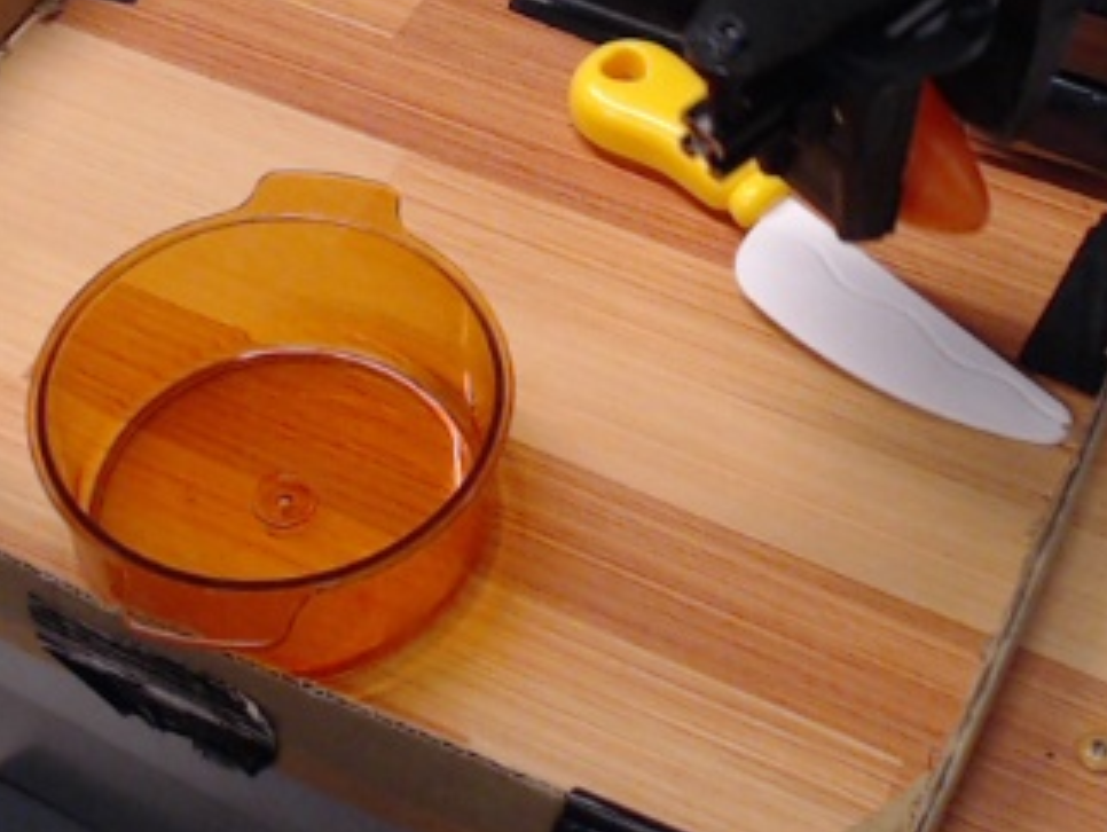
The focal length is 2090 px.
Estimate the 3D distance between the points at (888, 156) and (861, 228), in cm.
1.8
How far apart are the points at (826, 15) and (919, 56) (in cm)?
7.8
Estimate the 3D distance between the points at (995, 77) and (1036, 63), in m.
0.01
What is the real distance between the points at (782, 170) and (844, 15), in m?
0.06
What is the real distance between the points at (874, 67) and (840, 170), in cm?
2.0
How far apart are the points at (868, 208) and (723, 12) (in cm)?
5.6
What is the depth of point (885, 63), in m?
0.33
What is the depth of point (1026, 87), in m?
0.37
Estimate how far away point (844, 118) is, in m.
0.33
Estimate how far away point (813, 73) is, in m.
0.33
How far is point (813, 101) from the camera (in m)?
0.34
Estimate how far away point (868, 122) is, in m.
0.33
